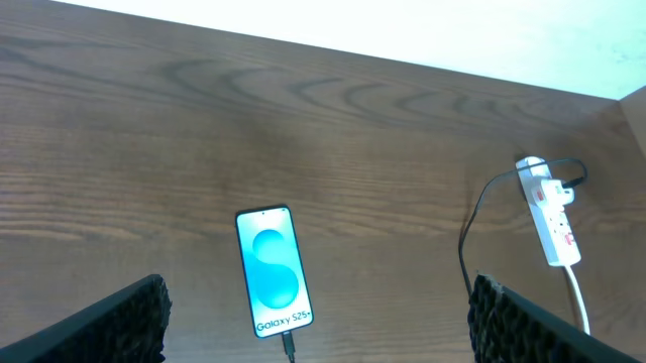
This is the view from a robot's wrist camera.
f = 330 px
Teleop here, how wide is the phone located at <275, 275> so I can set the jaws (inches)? I'd put it at 2.9 in.
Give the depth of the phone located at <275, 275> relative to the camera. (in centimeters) About 42.3 cm.
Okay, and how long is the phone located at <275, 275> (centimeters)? That's around 16.0 cm.
